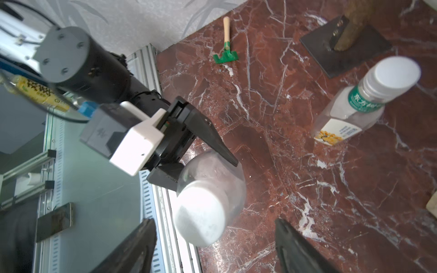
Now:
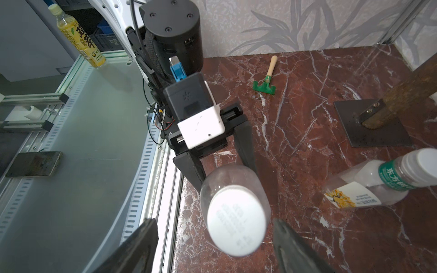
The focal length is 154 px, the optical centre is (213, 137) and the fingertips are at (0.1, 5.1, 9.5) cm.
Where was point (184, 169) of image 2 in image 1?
[160, 182]
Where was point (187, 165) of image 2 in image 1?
[161, 178]
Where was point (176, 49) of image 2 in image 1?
[90, 82]
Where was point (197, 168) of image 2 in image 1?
[172, 175]
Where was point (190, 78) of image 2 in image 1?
[95, 114]
